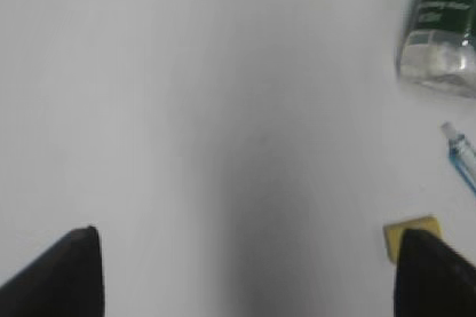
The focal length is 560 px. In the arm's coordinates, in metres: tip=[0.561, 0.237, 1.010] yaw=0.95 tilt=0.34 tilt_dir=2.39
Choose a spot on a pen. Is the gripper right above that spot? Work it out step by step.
Pen: pixel (466, 160)
Spot straight below the gripper: (224, 164)
Offset right in the picture ≈ 0.149 m
Offset up in the picture ≈ 0.005 m
Picture right, in the arm's axes = (cos(yaw), sin(yaw)) = (cos(0.95), sin(0.95)) = (0.582, 0.813)
Picture up, in the arm's axes = (-sin(yaw), cos(yaw)) = (-0.813, 0.582)
Move = offset right · picture right + offset up · picture up = 0.149 · (0.582, 0.813) + 0.005 · (-0.813, 0.582) = (0.083, 0.124) m
Goal = tip + move = (0.561, 0.237) + (0.083, 0.124) = (0.644, 0.361) m
Length of the move = √(0.083² + 0.124²) = 0.149 m
Lined up (within 0.02 m)? 0.149 ≥ 0.02, so no
